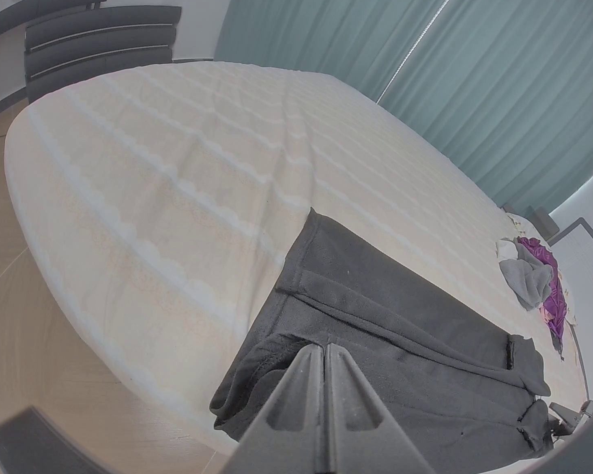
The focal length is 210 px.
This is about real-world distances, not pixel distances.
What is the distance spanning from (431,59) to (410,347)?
1693 mm

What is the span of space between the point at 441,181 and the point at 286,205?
653 mm

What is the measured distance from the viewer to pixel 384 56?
1093 mm

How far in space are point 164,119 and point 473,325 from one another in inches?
21.59

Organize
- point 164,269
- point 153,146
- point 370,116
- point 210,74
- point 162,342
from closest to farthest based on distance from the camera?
point 162,342, point 164,269, point 153,146, point 210,74, point 370,116

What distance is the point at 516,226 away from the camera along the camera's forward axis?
35.75 inches

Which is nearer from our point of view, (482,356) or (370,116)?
(482,356)

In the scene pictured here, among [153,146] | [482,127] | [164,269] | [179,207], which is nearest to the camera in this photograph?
[164,269]

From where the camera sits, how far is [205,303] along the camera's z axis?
0.495 feet

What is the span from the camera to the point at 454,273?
0.988ft

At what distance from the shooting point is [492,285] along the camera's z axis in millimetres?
337

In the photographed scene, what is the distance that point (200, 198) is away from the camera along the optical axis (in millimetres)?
206

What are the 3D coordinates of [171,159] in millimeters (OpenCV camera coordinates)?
(-145, -88, 219)

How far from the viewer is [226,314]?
152 mm

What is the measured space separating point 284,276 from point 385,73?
1.663 meters

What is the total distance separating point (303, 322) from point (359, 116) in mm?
747

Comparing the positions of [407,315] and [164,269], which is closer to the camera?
[164,269]

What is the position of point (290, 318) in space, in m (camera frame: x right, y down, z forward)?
(-0.006, 0.064, 0.161)

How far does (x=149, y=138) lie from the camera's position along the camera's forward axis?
226 mm

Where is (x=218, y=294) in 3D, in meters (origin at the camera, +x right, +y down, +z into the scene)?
(-0.061, 0.044, 0.159)

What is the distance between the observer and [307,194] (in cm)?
26.7

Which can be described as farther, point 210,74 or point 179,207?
point 210,74

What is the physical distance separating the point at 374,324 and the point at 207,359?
5.49 inches
